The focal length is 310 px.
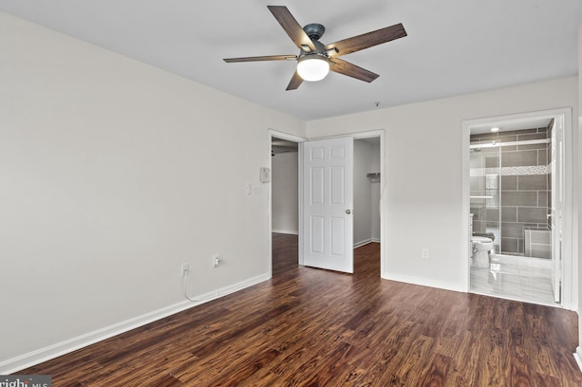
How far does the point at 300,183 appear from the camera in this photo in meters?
5.20

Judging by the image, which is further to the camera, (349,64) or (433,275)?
(433,275)

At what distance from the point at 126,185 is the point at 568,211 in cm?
436

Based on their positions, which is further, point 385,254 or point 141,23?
point 385,254

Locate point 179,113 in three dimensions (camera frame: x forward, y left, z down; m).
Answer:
(3.20, 1.16, -0.84)

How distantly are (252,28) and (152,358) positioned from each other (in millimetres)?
2572

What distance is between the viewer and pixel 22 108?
2155mm

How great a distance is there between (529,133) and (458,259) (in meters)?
3.30

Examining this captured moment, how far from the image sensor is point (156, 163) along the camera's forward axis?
2977mm

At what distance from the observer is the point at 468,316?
120 inches

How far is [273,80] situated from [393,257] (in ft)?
9.38

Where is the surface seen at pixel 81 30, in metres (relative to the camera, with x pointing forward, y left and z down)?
(2.30, 1.58, -1.23)

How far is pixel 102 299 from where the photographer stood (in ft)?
8.43

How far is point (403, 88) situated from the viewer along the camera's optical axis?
3.53 m

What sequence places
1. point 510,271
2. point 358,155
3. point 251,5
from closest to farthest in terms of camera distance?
point 251,5, point 510,271, point 358,155

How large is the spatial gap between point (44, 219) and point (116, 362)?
1.18 m

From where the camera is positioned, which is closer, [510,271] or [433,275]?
[433,275]

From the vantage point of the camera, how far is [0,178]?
206 centimetres

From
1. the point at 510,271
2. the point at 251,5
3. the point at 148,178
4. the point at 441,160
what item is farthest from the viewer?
the point at 510,271

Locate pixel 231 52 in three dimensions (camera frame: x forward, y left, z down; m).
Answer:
(2.64, 0.52, -1.22)

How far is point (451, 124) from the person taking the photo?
3.85m

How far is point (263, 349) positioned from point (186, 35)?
99.5 inches

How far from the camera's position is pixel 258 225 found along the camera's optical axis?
13.7 feet
